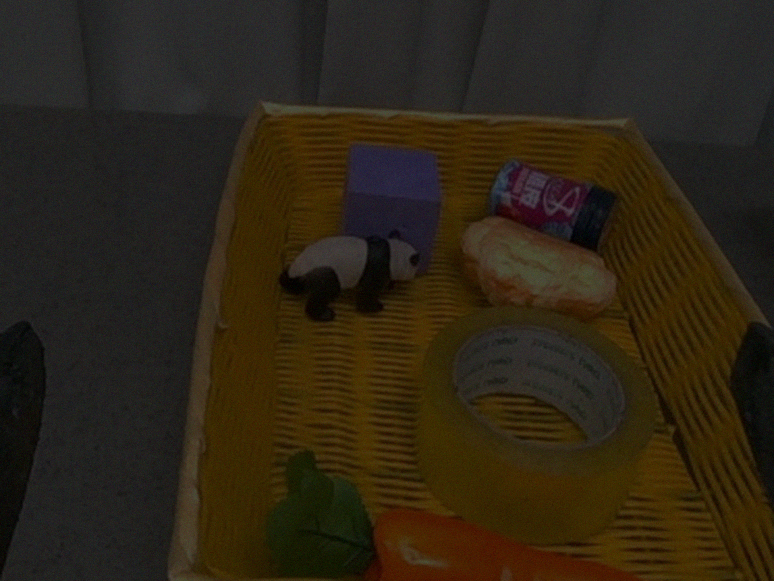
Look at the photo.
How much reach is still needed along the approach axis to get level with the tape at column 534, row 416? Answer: 10.1 inches.
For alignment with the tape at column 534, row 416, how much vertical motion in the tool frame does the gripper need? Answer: 10.5 inches down.
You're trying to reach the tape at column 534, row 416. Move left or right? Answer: Right.
